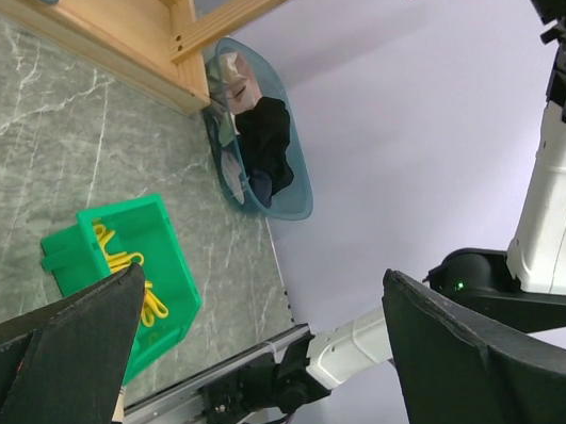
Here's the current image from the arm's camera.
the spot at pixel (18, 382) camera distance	3.1 in
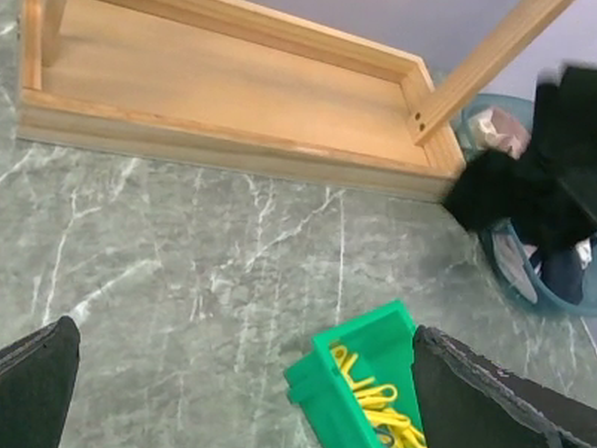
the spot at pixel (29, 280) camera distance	18.8 in
